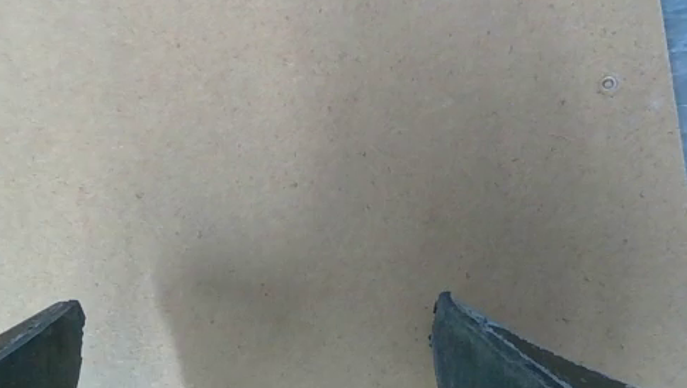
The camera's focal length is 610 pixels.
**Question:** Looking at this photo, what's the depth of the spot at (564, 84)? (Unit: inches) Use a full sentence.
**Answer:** Seen from the camera, the spot at (564, 84) lies at a depth of 6.3 inches.

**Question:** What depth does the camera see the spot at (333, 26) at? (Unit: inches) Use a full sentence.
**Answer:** The z-distance from the camera to the spot at (333, 26) is 6.8 inches.

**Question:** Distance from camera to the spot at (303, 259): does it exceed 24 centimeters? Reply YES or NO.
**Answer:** NO

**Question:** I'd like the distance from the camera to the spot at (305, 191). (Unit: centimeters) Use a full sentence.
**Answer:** The spot at (305, 191) appears at a camera distance of 16.9 centimeters.

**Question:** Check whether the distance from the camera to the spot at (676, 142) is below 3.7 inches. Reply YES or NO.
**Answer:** NO

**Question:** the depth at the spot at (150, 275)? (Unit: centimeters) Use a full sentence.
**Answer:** In camera coordinates, the spot at (150, 275) has a depth of 17.2 centimeters.

